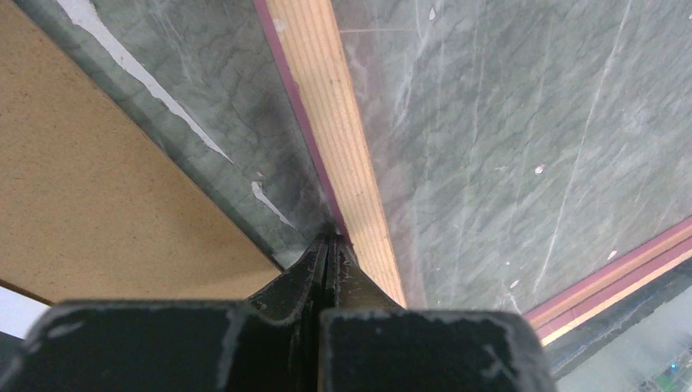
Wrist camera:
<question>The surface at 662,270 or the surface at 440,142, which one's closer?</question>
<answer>the surface at 440,142</answer>
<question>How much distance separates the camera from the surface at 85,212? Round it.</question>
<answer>around 0.10 m</answer>
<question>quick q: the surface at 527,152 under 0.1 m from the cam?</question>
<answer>no</answer>
